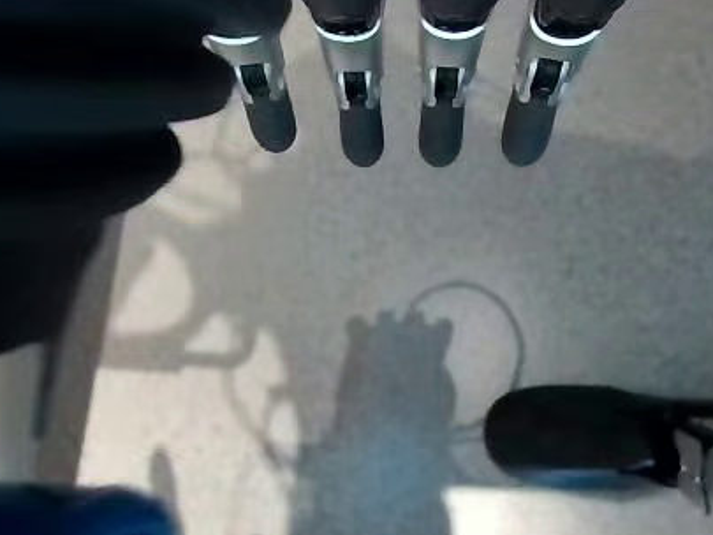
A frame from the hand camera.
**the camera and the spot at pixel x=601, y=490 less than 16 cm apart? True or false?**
False.

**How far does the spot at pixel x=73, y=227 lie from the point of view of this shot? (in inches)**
4 in.

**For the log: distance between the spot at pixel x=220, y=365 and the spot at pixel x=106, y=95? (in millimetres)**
361 mm.

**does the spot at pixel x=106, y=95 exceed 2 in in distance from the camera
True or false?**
True.

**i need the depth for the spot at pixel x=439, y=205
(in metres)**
0.44 m.

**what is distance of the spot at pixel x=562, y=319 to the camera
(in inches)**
16 in.

